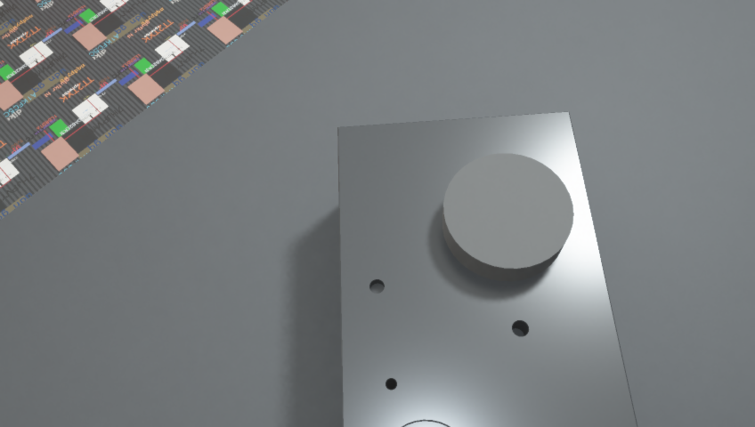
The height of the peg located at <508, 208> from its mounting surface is 1.4 cm.
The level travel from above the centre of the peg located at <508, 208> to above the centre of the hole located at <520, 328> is 4.3 cm.
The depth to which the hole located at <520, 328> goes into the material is 1.1 cm.
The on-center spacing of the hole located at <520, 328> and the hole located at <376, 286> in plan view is 5.6 cm.
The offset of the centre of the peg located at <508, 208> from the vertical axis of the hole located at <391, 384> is 7.8 cm.
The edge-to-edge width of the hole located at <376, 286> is 0.6 cm.
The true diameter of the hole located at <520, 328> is 0.6 cm.
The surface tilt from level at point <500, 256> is 0 degrees.
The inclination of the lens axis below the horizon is 64 degrees.
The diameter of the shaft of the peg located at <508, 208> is 4.9 cm.
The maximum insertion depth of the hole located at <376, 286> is 0.5 cm.
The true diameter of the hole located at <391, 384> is 0.4 cm.
